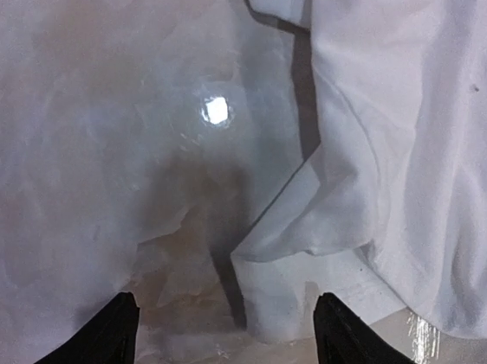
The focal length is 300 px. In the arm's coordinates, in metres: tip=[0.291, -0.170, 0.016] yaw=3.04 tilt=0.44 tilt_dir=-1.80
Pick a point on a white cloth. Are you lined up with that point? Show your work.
White cloth: at (406, 204)
Where the gripper would land: (223, 291)
Gap right in the picture ≈ 0.080 m
Gap up in the picture ≈ 0.033 m
Picture right, in the arm's axes = (cos(yaw), sin(yaw)) = (cos(3.04), sin(3.04)) = (-0.995, 0.101)
Picture up, in the arm's axes = (-sin(yaw), cos(yaw)) = (-0.101, -0.995)
Move = gap right × picture right + gap up × picture up = 0.080 × (-0.995, 0.101) + 0.033 × (-0.101, -0.995) = (-0.083, -0.025) m
New position = tip + move = (0.291, -0.170) + (-0.083, -0.025) = (0.208, -0.195) m
Distance to move = √((-0.083)² + (-0.025)²) = 0.087 m
Lined up (within 0.02 m)? 0.087 ≥ 0.02, so no
